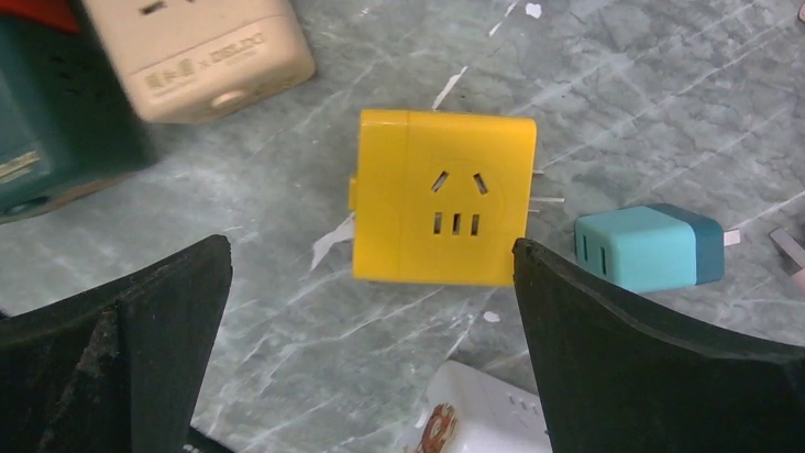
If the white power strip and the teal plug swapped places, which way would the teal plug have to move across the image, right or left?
left

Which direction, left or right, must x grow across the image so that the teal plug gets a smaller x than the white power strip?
left

